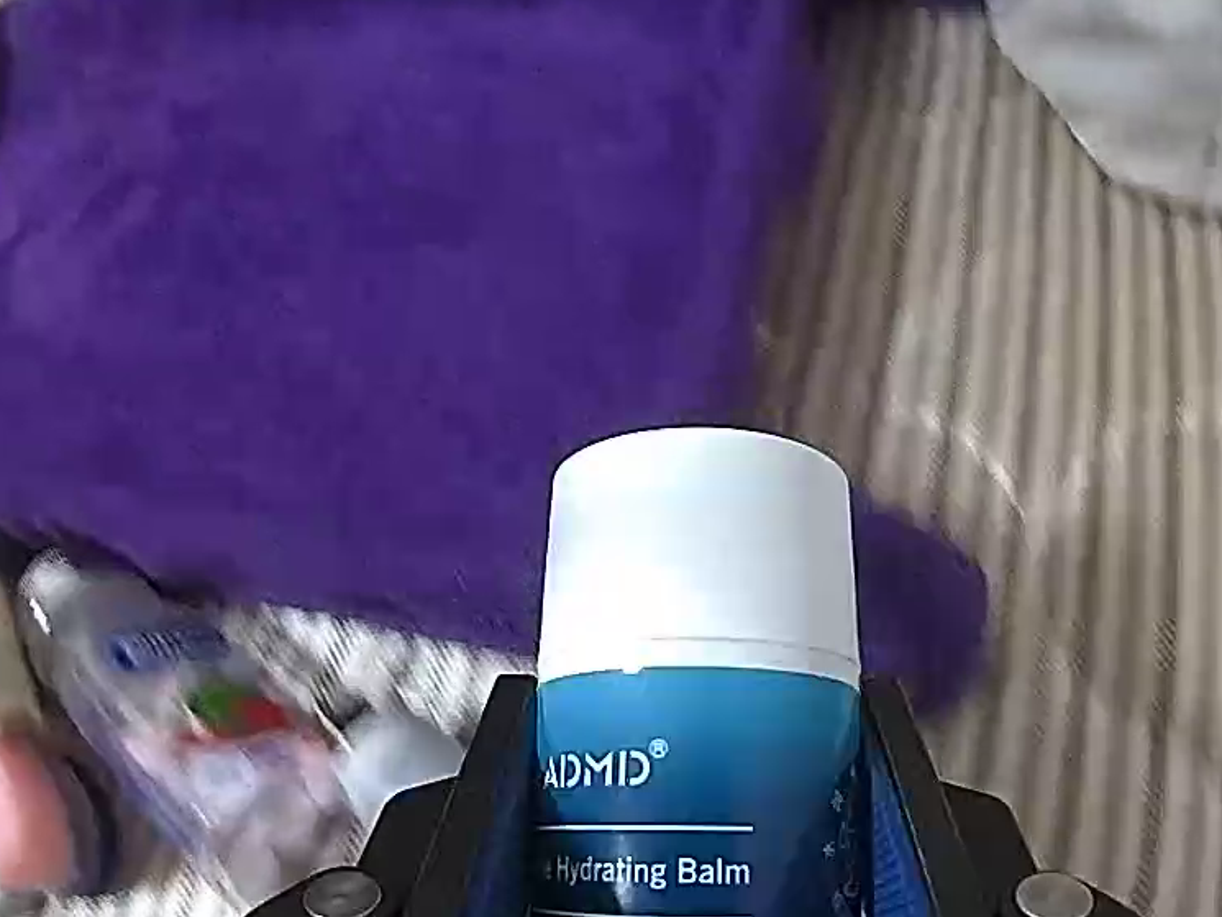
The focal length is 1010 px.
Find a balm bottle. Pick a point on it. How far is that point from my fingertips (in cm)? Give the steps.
Where the fingertips would meet: at (707, 724), depth ≈ 12.9 cm
Balm bottle: at (699, 624), depth ≈ 9.5 cm
Forward = object depth - fingertip depth = 9.5 - 12.9 = -3.4 cm
Right of the fingertips ≈ -0.1 cm
Down from the fingertips ≈ -2.0 cm
Distance = √(forward² + right² + down²) = √((-3.4)² + (-0.1)² + (-2.0)²) = 3.9 cm
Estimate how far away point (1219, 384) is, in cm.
19.7
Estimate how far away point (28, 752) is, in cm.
16.1
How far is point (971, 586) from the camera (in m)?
0.168
